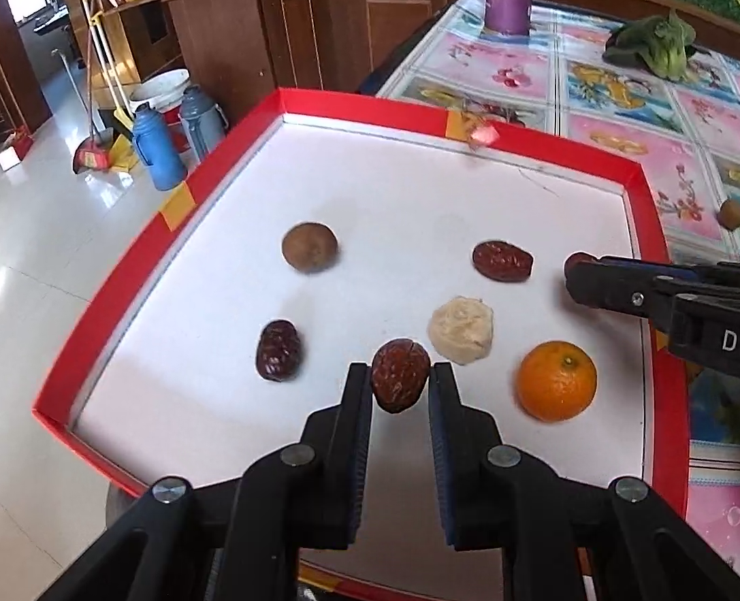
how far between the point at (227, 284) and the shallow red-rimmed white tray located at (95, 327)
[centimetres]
Roughly 7cm in a straight line.

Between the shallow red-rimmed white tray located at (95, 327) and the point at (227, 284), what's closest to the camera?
The nearer one is the shallow red-rimmed white tray located at (95, 327).

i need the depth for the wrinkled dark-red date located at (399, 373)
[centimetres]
12cm from the camera.

